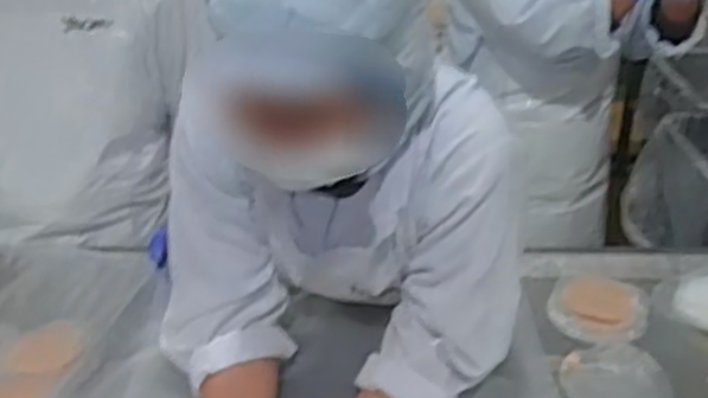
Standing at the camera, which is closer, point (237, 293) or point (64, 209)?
point (237, 293)

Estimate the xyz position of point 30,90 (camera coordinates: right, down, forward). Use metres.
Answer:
(-0.462, -0.155, 1.227)

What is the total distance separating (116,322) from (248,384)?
0.713 feet

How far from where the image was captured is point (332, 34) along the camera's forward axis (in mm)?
689

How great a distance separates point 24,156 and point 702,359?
3.142 ft

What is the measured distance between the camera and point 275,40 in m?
0.700

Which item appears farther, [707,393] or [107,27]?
[107,27]

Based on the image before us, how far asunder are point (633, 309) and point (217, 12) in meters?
0.695

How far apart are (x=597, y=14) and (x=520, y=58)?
17.0cm

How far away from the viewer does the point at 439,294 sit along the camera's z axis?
0.915 metres

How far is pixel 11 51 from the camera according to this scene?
1213 mm

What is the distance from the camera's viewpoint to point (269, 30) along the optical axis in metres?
0.691

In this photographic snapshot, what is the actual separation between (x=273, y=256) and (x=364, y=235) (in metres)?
0.137

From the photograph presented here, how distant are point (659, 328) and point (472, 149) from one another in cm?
42.0

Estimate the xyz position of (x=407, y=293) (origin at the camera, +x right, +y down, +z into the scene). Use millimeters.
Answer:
(59, 104, 965)

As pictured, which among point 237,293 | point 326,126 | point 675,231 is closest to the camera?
point 326,126

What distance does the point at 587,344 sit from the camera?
107.5 centimetres

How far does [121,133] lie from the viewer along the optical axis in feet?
4.129

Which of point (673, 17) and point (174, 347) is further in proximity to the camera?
point (673, 17)

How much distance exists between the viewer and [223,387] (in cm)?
92.5

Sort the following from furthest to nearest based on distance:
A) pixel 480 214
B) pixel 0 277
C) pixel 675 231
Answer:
pixel 675 231
pixel 0 277
pixel 480 214

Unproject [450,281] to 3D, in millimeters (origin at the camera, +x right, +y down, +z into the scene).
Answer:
(99, 85, 903)

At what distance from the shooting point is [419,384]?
90.4cm
